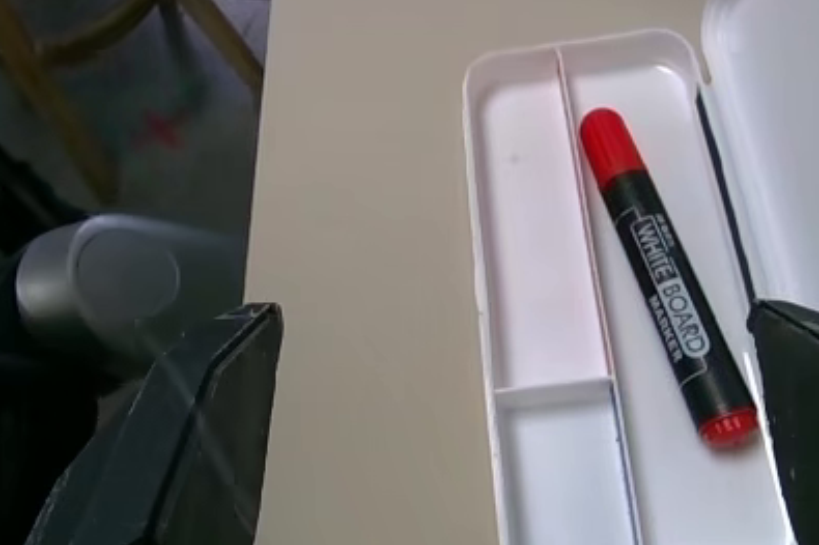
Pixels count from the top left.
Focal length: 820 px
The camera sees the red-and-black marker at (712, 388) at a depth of 236 mm.
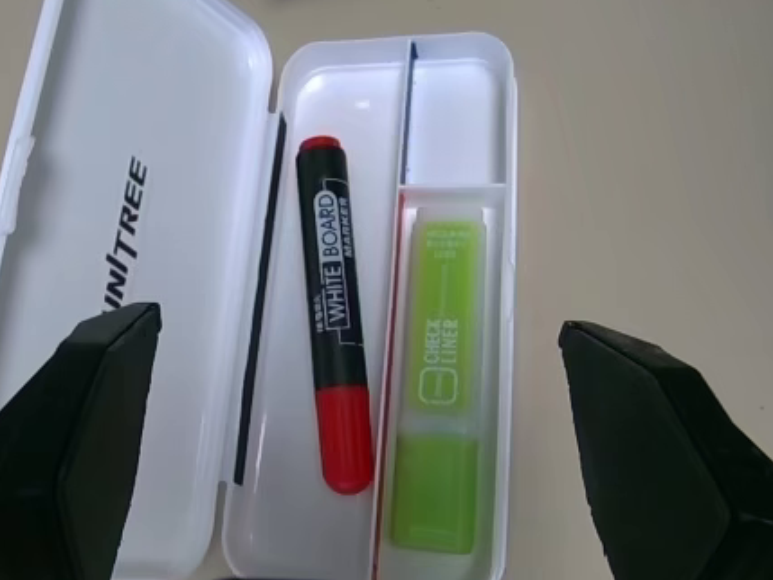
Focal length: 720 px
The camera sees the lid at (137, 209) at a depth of 225 mm.
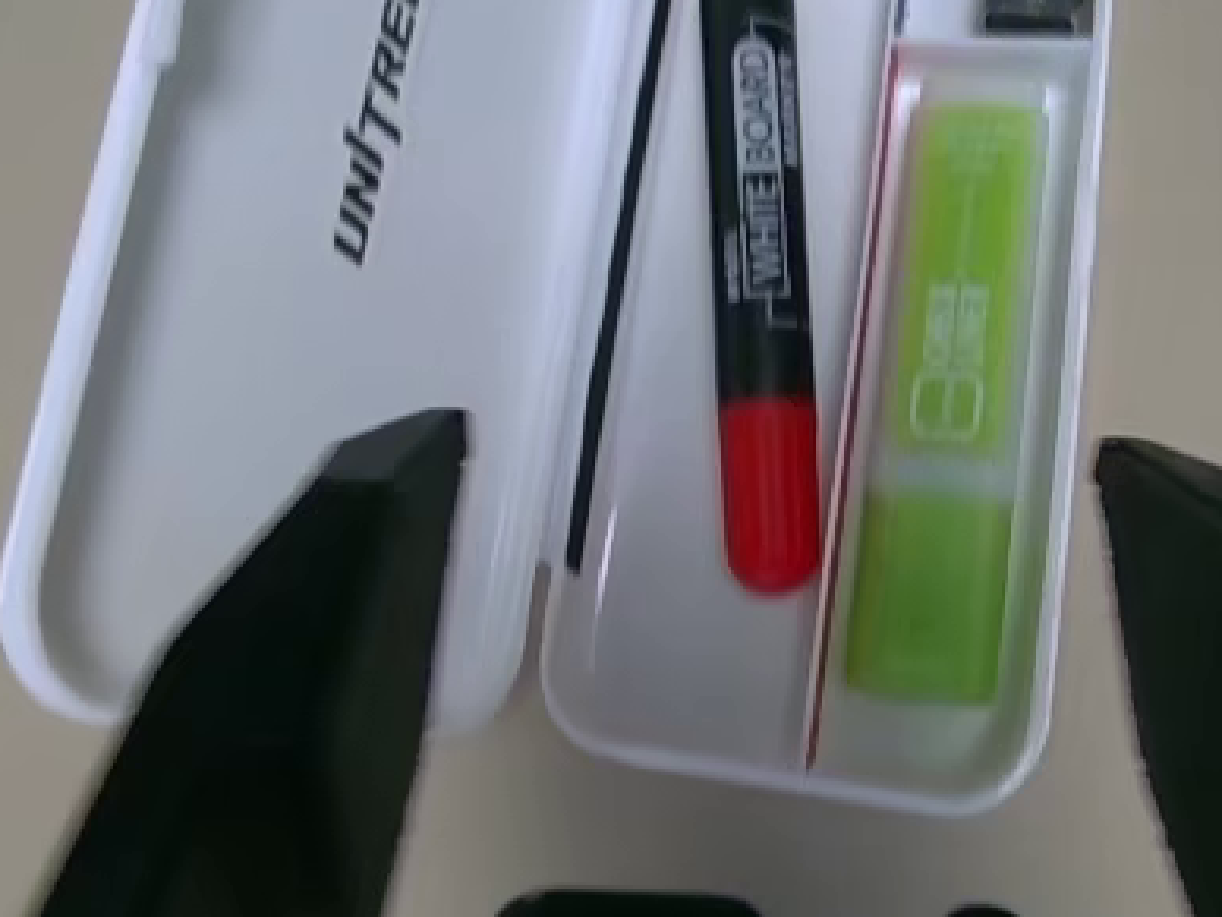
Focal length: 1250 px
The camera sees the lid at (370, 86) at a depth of 204 mm.
